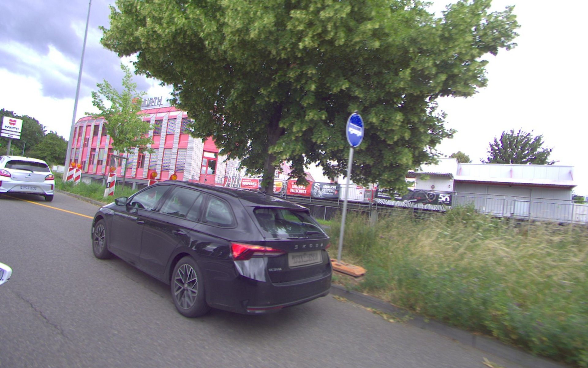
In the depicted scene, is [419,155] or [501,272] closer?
[501,272]

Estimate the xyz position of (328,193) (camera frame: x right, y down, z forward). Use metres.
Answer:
(2.11, 0.11, 19.06)

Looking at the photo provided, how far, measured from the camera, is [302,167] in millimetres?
9261

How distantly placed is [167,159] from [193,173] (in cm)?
409

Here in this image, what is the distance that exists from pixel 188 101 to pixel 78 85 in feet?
46.4

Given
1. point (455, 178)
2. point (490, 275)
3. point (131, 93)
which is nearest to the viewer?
point (490, 275)

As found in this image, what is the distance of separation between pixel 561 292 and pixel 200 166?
26.0 metres

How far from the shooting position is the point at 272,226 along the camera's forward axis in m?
3.07

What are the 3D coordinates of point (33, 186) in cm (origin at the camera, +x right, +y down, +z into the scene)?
(-899, -19, 1038)

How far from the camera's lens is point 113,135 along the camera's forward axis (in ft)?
47.3

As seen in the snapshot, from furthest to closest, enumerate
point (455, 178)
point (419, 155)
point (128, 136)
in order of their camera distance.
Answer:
point (455, 178)
point (128, 136)
point (419, 155)

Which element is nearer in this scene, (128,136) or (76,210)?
(76,210)

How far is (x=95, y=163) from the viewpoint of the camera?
36048 millimetres

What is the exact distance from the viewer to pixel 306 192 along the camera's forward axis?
1984cm

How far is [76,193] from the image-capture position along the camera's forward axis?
14.4 metres

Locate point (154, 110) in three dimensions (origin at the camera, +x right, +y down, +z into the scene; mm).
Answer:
(-14545, -8103, 31169)

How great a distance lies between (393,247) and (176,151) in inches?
1015

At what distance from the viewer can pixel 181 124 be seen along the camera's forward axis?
27.9 meters

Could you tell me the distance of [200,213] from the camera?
11.6ft

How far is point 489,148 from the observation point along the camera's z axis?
51.2m

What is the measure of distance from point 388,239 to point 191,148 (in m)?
23.4

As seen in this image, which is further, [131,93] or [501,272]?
[131,93]

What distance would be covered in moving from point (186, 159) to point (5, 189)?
682 inches
